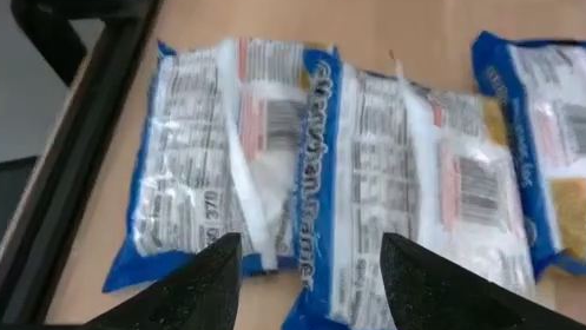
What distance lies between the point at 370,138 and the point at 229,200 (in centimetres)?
6.8

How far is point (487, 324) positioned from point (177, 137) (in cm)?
15.5

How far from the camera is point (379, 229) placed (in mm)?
154

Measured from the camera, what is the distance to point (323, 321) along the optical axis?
14.7cm

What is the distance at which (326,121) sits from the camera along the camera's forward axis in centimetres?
16.9

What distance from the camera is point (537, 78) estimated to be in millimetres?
202

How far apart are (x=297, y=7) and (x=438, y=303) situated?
24.3 cm

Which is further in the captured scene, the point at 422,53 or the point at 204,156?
the point at 422,53

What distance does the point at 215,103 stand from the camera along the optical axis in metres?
0.187

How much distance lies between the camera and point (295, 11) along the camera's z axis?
27.2cm

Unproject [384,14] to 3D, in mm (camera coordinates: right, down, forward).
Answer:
(64, -105, 273)

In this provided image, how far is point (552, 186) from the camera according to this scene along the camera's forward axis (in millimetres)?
177

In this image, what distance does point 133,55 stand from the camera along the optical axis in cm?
24.2

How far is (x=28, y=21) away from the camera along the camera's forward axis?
239mm

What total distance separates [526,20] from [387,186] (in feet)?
0.654

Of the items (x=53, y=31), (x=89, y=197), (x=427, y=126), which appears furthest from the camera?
(x=53, y=31)

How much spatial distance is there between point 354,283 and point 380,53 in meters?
0.165

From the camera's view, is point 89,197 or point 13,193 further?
point 13,193

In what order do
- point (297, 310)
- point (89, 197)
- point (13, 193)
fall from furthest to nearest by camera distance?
1. point (13, 193)
2. point (89, 197)
3. point (297, 310)

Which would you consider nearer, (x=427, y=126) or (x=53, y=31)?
(x=427, y=126)

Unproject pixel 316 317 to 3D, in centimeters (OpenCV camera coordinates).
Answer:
(0.9, 6.0, 14.7)

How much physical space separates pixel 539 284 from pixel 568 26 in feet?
0.610

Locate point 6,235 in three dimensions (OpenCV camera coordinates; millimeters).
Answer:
(-143, 35, 180)
